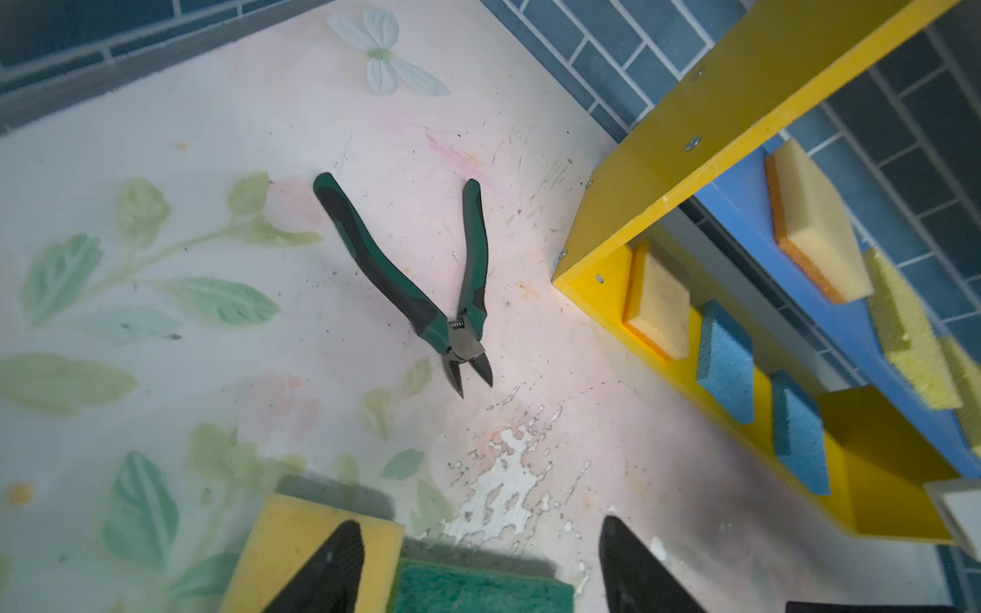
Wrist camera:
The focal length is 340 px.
Q: What is the lateral distance, with direction, from the gripper tips to the tan sponge located at 660,303?
1. right by 190 millimeters
2. left by 190 millimeters
A: 1.
Q: Report the distance the tan sponge located at 660,303 lies ahead of the fingertips along the gripper's heading.
1. 442 millimeters
2. 260 millimeters
A: 2.
